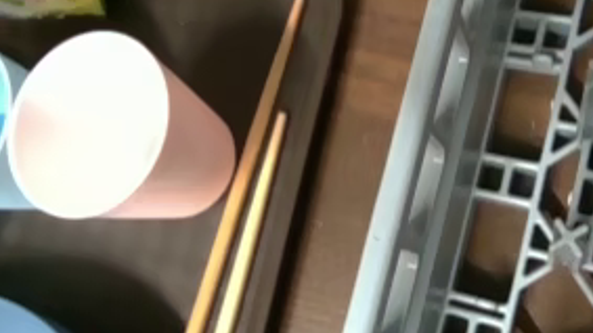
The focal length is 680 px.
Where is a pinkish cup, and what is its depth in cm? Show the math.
Pixel: (120, 147)
Opposite edges: (9, 124), (225, 124)
Apparent size = 225 - 9 = 216 px
Physical size: about 9.1 cm
Distance from the camera = focal length * physical size / apparent size = 680 * 9.1 / 216 = 28.6 cm
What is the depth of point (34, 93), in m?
0.28
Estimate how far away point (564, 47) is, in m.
0.30
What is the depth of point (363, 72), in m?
0.34
